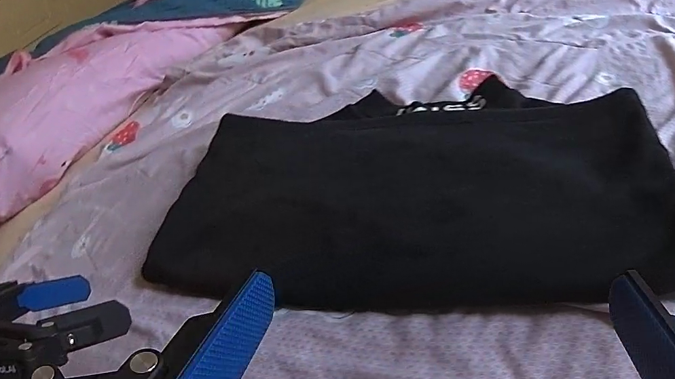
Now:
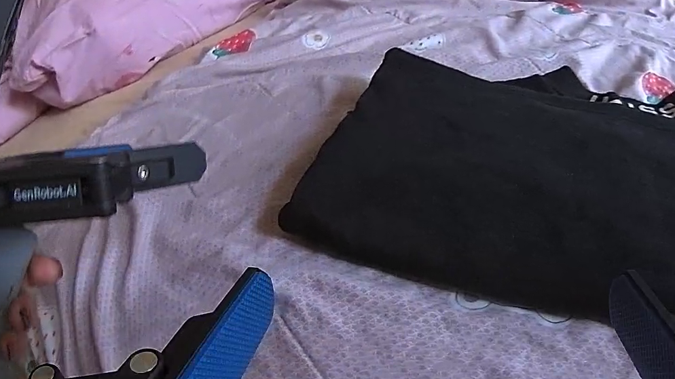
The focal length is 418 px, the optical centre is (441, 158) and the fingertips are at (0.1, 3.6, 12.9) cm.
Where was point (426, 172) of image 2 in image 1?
[238, 214]
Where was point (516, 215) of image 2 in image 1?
[300, 234]
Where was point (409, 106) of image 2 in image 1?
[235, 162]
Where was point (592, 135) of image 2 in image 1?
[381, 148]
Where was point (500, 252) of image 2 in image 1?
[287, 267]
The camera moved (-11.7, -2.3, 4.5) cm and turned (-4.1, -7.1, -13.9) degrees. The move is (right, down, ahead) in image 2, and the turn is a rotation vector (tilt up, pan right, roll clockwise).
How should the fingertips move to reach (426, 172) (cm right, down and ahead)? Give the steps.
Match in image 1: (238, 214)
Lens distortion: too large to triangulate
Depth by eye ≈ 27.9 cm
Right of the camera = (x - centre x) × depth / focal length = (426 - 441) × 27.9 / 418 = -1.0 cm
Down from the camera = (y - centre y) × depth / focal length = (172 - 158) × 27.9 / 418 = 0.9 cm
Offset = (right, down, depth) - fingertips = (-1.0, 0.9, 27.9) - (0.1, 3.6, 12.9) = (-1.1, -2.7, 15.0) cm
Would the fingertips close on that exact spot? no
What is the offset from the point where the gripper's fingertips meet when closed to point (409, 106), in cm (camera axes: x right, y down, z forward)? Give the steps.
Match in image 1: (235, 162)
Lens distortion: too large to triangulate
Depth by eye ≈ 33.5 cm
Right of the camera = (x - centre x) × depth / focal length = (409 - 441) × 33.5 / 418 = -2.6 cm
Down from the camera = (y - centre y) × depth / focal length = (106 - 158) × 33.5 / 418 = -4.2 cm
Offset = (right, down, depth) - fingertips = (-2.6, -4.2, 33.5) - (0.1, 3.6, 12.9) = (-2.7, -7.8, 20.6) cm
Would the fingertips close on that exact spot? no
